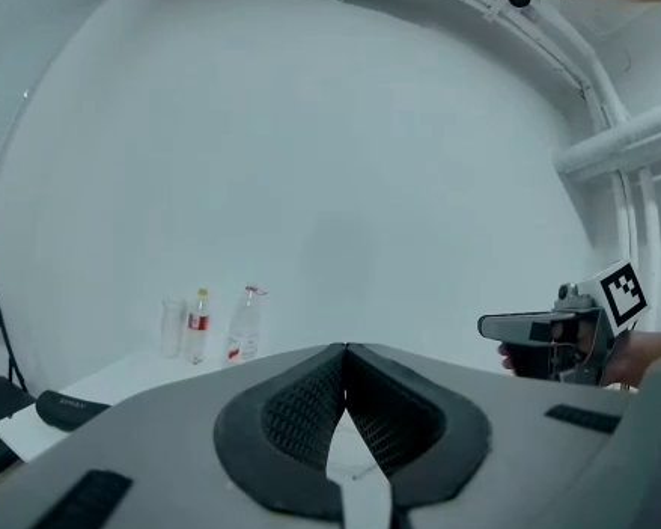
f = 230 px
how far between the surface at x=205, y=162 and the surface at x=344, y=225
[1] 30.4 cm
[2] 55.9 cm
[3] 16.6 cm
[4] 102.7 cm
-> 2
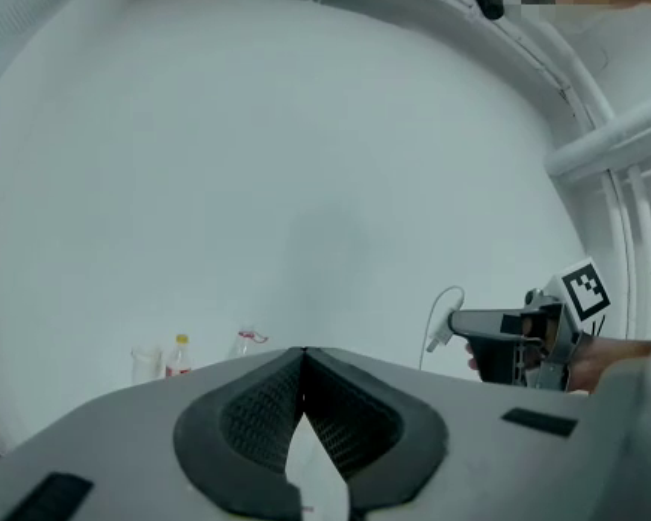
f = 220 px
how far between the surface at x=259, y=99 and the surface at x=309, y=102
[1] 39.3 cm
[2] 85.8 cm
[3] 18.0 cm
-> 3
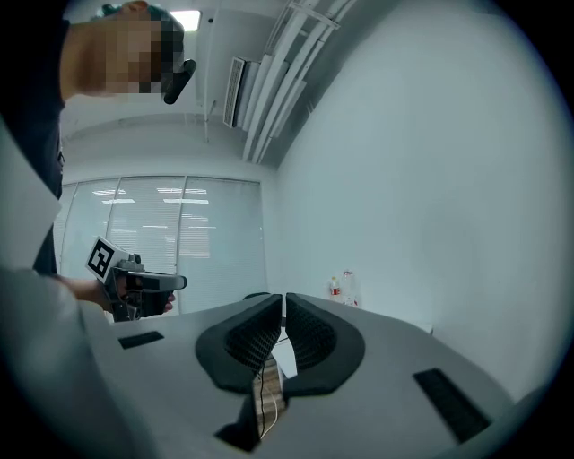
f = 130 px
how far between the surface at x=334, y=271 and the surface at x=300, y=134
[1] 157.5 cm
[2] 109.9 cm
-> 1
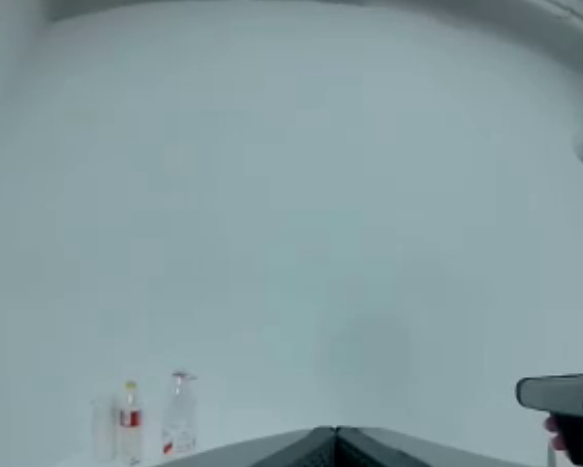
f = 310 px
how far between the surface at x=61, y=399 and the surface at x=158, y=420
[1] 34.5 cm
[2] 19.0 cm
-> 1
